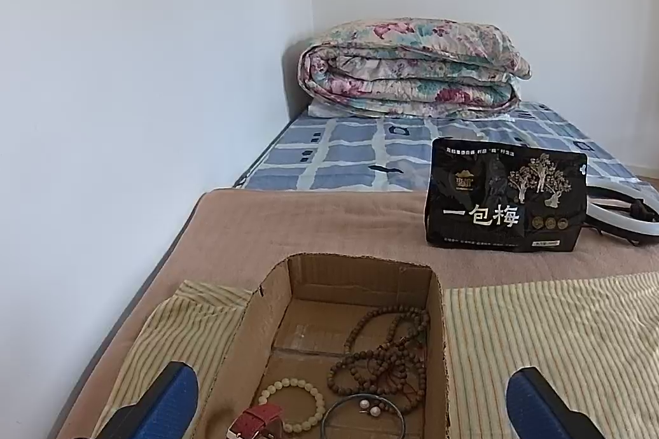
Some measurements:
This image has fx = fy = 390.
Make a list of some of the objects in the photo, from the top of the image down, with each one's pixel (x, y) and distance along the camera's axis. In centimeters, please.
1. folded floral quilt: [420, 67]; 110.7 cm
2. black snack bag: [496, 196]; 50.9 cm
3. brown wooden bead necklace: [392, 368]; 36.0 cm

